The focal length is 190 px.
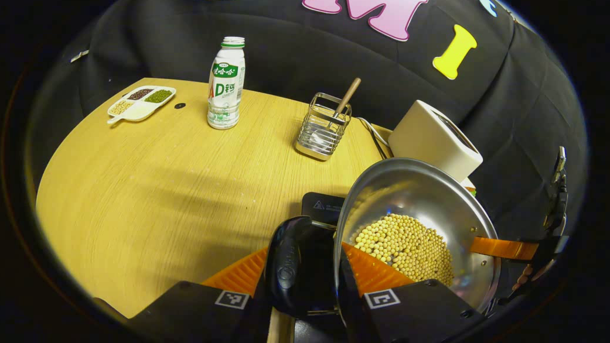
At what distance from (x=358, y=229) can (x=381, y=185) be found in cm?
6.6

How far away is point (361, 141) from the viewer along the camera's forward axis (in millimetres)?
442

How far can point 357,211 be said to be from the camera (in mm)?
203

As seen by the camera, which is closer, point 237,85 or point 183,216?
point 183,216

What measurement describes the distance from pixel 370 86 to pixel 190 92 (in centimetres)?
55.1

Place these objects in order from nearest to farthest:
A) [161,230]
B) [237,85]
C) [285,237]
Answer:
[285,237]
[161,230]
[237,85]

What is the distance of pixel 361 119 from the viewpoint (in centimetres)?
51.9

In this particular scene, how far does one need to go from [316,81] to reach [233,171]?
41.2cm

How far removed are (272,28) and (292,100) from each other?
0.262 meters

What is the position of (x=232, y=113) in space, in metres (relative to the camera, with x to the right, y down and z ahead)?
(-0.138, -0.125, 0.322)

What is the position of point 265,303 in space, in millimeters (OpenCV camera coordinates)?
(-19, 72, 67)

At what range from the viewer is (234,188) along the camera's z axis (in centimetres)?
25.7

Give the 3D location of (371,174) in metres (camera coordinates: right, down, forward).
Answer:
(0.068, 0.004, 0.182)

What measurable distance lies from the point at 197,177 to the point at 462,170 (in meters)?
0.463

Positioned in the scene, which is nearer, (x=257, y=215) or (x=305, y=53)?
(x=257, y=215)

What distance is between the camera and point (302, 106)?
498 millimetres

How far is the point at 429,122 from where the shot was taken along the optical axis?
0.320 meters

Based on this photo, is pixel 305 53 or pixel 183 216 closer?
pixel 183 216

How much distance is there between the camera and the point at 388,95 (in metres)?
0.547

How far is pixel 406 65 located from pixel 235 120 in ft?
1.854

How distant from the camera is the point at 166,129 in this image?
295 millimetres

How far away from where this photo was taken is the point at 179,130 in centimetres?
30.4

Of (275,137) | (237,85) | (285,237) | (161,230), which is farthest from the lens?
(275,137)
